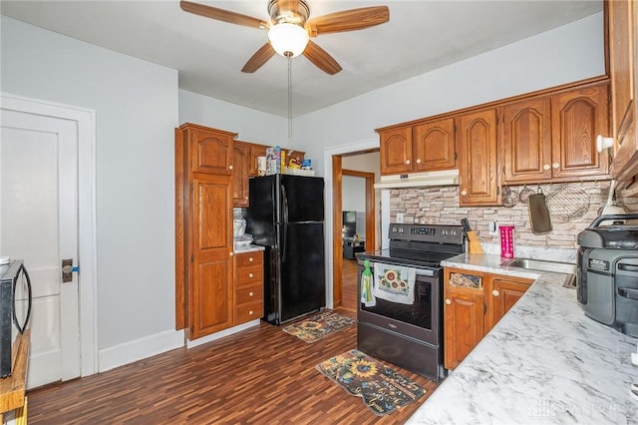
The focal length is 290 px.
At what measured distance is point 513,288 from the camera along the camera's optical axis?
1958 millimetres

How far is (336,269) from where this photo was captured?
406cm

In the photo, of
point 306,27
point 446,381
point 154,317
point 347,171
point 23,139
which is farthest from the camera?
point 347,171

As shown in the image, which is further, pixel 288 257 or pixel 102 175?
pixel 288 257

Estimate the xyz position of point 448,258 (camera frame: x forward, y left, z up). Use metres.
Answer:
(2.40, -1.06, -0.38)

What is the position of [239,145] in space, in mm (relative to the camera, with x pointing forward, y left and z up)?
(3572, 965, 820)

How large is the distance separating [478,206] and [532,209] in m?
0.38

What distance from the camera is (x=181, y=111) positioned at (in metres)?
3.44

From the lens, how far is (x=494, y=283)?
2.04 meters

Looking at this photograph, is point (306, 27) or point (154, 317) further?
point (154, 317)

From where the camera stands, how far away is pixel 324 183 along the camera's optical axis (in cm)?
399

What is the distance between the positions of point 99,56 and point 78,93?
1.26ft

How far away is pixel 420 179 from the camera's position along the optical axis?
2.68 metres

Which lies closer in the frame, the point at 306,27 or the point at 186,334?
the point at 306,27

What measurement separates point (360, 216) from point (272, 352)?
5.16 metres

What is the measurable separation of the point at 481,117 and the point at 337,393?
2.44 meters

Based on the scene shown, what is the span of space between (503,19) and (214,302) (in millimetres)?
3561

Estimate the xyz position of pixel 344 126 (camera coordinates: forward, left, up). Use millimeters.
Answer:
(3850, -334, 1132)

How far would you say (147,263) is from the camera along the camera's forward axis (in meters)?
2.79

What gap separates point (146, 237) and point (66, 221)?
595 millimetres

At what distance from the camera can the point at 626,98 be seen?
812mm

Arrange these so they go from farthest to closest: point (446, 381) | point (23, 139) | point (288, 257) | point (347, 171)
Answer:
point (347, 171), point (288, 257), point (23, 139), point (446, 381)

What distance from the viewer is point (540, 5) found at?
2.07 metres
